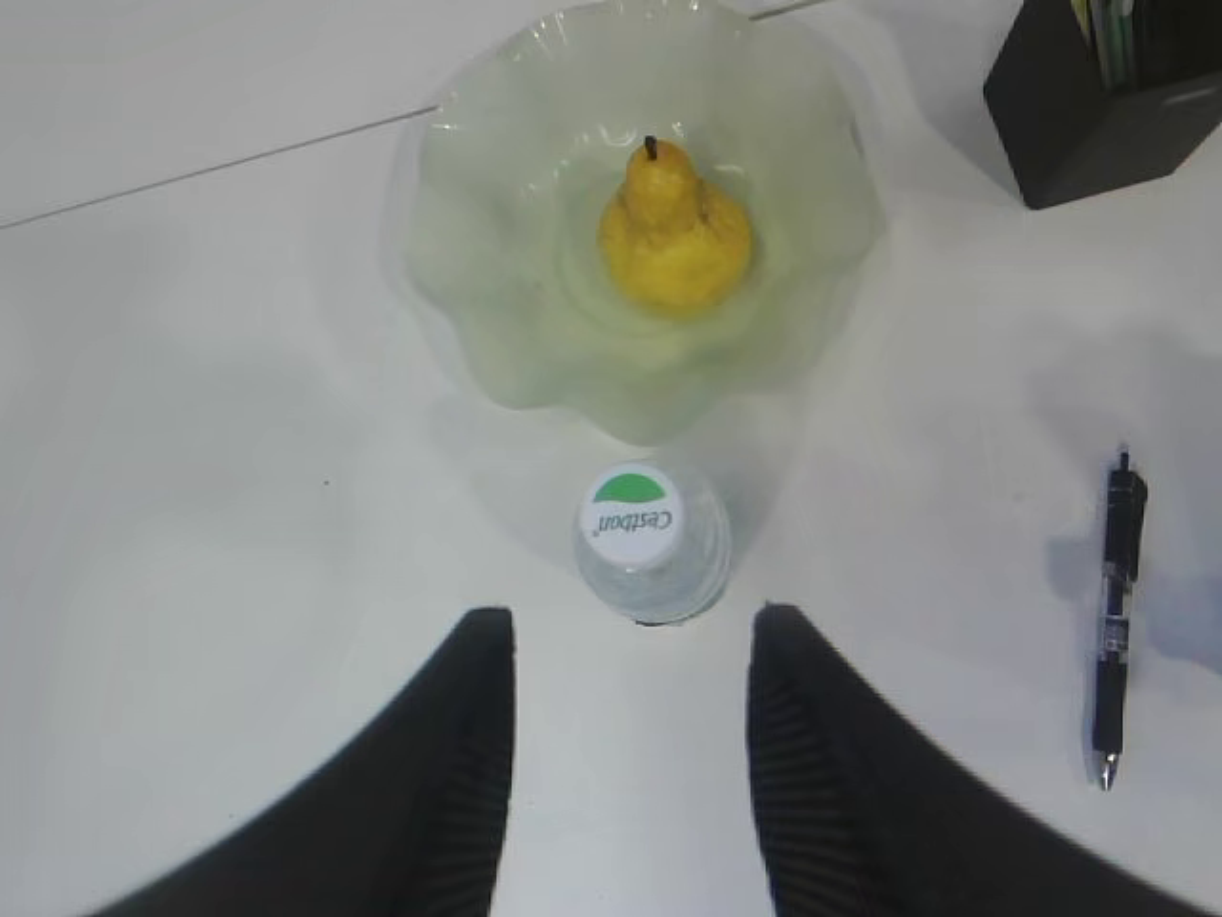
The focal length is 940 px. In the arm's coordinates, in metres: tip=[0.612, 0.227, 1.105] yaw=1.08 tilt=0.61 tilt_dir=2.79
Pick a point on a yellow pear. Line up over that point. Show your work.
Yellow pear: at (673, 230)
Where the gripper would land: (688, 661)
Error right in the picture ≈ -0.003 m
Error up in the picture ≈ 0.183 m
Picture right, in the arm's axes = (cos(yaw), sin(yaw)) = (cos(1.08), sin(1.08)) = (0.471, 0.882)
Picture up, in the arm's axes = (-sin(yaw), cos(yaw)) = (-0.882, 0.471)
Move = error right × picture right + error up × picture up = -0.003 × (0.471, 0.882) + 0.183 × (-0.882, 0.471) = (-0.163, 0.084) m
New position = tip + move = (0.612, 0.227) + (-0.163, 0.084) = (0.449, 0.311) m
Length of the move = √((-0.163)² + 0.084²) = 0.183 m
Already lined up (within 0.02 m)? 0.183 ≥ 0.02, so no
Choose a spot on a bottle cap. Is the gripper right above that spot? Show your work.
Bottle cap: at (634, 505)
Where the gripper would land: (688, 661)
Error right in the picture ≈ -0.012 m
Error up in the picture ≈ 0.045 m
Picture right, in the arm's axes = (cos(yaw), sin(yaw)) = (cos(1.08), sin(1.08)) = (0.471, 0.882)
Picture up, in the arm's axes = (-sin(yaw), cos(yaw)) = (-0.882, 0.471)
Move = error right × picture right + error up × picture up = -0.012 × (0.471, 0.882) + 0.045 × (-0.882, 0.471) = (-0.045, 0.011) m
New position = tip + move = (0.612, 0.227) + (-0.045, 0.011) = (0.567, 0.238) m
Length of the move = √((-0.045)² + 0.011²) = 0.046 m
Lined up (within 0.02 m)? 0.046 ≥ 0.02, so no
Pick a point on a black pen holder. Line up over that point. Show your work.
Black pen holder: at (1079, 138)
Where the gripper would land: (688, 661)
Error right in the picture ≈ 0.170 m
Error up in the picture ≈ 0.219 m
Picture right, in the arm's axes = (cos(yaw), sin(yaw)) = (cos(1.08), sin(1.08)) = (0.471, 0.882)
Picture up, in the arm's axes = (-sin(yaw), cos(yaw)) = (-0.882, 0.471)
Move = error right × picture right + error up × picture up = 0.170 × (0.471, 0.882) + 0.219 × (-0.882, 0.471) = (-0.113, 0.253) m
New position = tip + move = (0.612, 0.227) + (-0.113, 0.253) = (0.499, 0.480) m
Length of the move = √((-0.113)² + 0.253²) = 0.277 m
Already lined up (within 0.02 m)? 0.277 ≥ 0.02, so no
